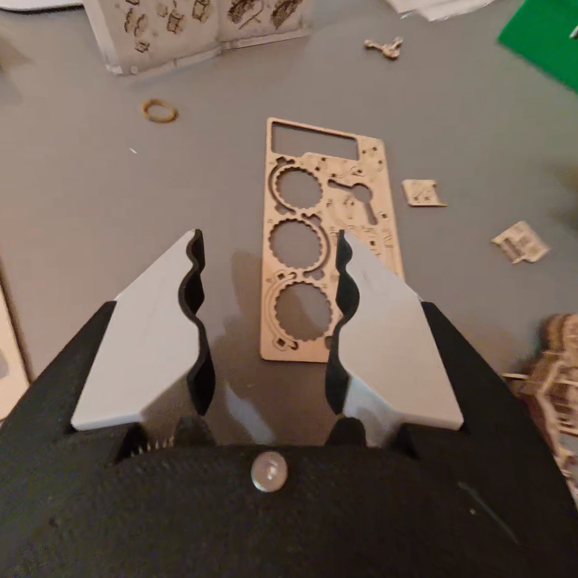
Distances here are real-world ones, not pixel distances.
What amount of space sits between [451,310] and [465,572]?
0.176m

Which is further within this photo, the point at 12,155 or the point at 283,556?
the point at 12,155

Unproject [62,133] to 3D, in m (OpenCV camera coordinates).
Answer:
(-0.138, -0.095, 0.171)

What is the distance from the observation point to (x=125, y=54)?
17.3 cm

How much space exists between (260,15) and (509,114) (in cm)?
24.2

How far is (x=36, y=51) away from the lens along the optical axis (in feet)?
0.596

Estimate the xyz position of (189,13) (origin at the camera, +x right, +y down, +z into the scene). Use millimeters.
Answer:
(-67, -184, 185)

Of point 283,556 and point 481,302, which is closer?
point 283,556

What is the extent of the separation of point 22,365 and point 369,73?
0.316 meters

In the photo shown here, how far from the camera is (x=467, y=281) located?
211mm

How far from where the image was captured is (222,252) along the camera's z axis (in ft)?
0.573

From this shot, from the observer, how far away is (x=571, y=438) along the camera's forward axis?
0.634 feet

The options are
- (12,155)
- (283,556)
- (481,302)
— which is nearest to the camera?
(283,556)

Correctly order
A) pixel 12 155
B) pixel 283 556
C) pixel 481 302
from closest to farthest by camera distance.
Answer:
pixel 283 556, pixel 12 155, pixel 481 302

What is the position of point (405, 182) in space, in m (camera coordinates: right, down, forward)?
(0.084, -0.080, 0.222)

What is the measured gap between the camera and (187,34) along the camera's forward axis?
191mm

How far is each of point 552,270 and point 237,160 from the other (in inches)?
9.43

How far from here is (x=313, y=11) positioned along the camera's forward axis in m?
0.263

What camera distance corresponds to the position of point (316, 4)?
268 mm

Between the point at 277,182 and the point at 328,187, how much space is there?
0.120ft

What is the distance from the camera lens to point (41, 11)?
7.53 inches

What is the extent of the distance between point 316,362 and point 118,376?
0.372 feet

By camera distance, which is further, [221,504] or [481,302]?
[481,302]
